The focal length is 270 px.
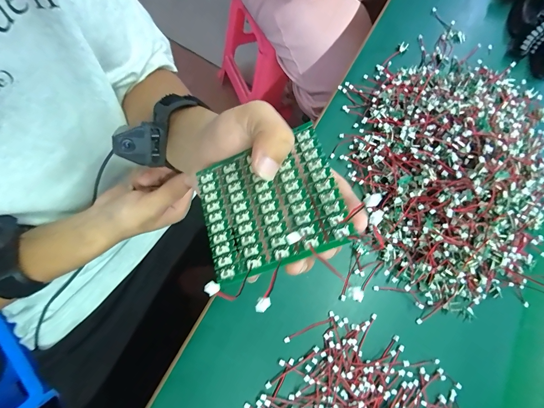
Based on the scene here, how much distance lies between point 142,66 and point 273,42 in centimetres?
44.0

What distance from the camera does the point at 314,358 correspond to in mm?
257

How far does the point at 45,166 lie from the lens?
27.3cm

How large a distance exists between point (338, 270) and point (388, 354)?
8.8 centimetres

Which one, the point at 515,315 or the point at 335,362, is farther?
the point at 515,315

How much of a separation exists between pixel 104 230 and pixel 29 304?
20.5 centimetres

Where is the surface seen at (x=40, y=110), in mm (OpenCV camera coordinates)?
(-208, -84, 244)

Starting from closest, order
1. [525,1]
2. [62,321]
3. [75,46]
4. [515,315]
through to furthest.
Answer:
[75,46], [515,315], [62,321], [525,1]

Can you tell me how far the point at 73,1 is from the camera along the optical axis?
218mm

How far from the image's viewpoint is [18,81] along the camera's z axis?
21.6 centimetres

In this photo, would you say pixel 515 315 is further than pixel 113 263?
No

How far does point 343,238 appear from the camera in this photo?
15.2 cm

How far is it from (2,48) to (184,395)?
1.012 feet

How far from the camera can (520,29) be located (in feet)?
1.350

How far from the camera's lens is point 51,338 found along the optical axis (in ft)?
1.216

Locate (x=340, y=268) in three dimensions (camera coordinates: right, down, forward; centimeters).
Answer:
(7.4, 7.0, 29.3)

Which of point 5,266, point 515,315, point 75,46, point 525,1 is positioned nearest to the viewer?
point 75,46

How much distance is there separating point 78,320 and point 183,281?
0.148 meters

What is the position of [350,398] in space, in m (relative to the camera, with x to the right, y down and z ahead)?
(0.072, 0.178, 0.249)

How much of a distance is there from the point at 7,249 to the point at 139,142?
183 mm

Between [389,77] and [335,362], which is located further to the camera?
[389,77]

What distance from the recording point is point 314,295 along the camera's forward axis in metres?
0.281

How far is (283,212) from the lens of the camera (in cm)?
16.7
